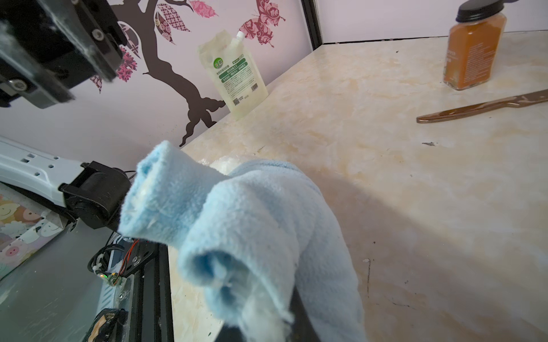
Looking at the spot at pixel (277, 30) and the sleeve at (157, 189), the camera sits closer to the sleeve at (157, 189).
The range from the camera to the spot at pixel (226, 12) is 61.0 cm.
The spot at pixel (486, 39) is at a depth of 25.7 cm.
The distance from the camera to the spot at pixel (365, 32) is 59.7 cm.
As the crow flies, the sleeve at (157, 189) to the spot at pixel (486, 39) is 41.7 cm.
